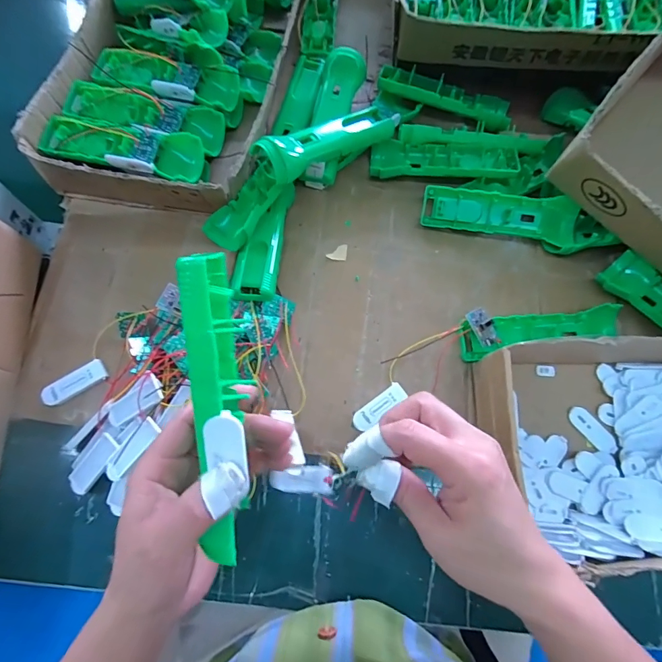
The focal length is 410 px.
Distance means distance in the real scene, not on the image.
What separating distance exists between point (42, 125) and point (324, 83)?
0.310 metres

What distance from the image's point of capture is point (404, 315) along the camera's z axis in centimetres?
41.8

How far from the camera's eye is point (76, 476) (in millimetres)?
353

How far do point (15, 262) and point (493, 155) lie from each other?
0.502 metres

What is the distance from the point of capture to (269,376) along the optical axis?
0.387 metres

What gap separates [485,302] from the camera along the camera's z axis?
43.0cm

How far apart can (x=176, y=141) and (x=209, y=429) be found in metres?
0.345

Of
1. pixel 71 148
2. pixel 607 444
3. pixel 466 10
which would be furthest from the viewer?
pixel 466 10

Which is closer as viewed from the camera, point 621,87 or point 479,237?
point 621,87

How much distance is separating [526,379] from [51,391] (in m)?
0.452

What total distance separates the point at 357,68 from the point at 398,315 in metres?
0.303

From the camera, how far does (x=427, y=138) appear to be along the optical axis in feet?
1.535

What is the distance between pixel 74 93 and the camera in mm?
450

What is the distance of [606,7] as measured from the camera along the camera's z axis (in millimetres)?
504

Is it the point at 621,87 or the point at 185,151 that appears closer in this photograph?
the point at 621,87

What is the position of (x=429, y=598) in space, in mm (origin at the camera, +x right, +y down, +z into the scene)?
(83, 227, 345)

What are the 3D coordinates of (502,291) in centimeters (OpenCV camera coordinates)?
(18.4, -4.2, 43.6)

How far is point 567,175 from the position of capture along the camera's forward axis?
38.9 cm

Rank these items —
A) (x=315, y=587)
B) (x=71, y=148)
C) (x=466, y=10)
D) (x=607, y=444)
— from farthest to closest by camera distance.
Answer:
(x=466, y=10), (x=71, y=148), (x=607, y=444), (x=315, y=587)

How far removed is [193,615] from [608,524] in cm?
40.4

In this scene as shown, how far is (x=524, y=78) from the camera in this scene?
0.511 meters

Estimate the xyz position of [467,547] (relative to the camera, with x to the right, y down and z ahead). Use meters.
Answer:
(0.067, 0.106, 0.200)

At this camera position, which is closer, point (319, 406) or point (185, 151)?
point (319, 406)
